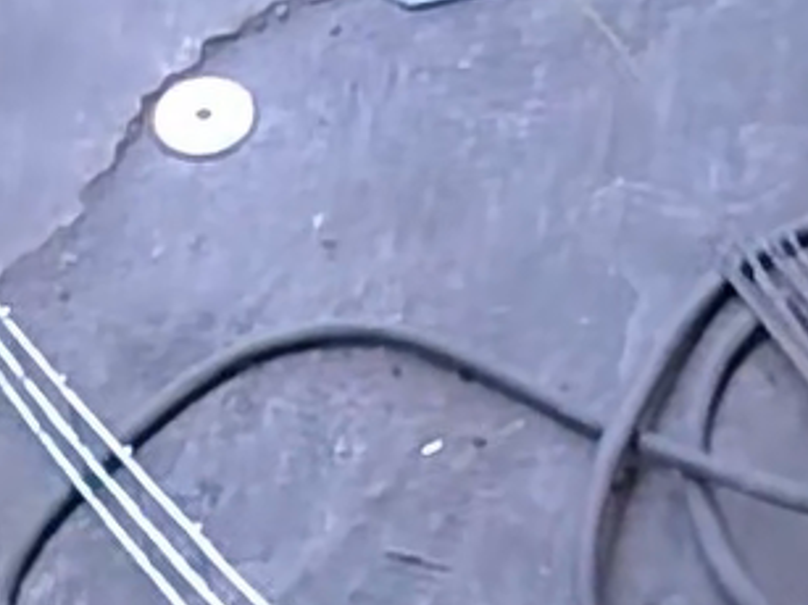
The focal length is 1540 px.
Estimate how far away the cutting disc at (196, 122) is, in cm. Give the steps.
Edges: (149, 117), (257, 117)
True size: about 7.6 cm
Apparent size = 257 - 149 = 108 px
Distance from the camera = focal length * true size / apparent size = 1540 * 7.6 / 108 = 108.4 cm
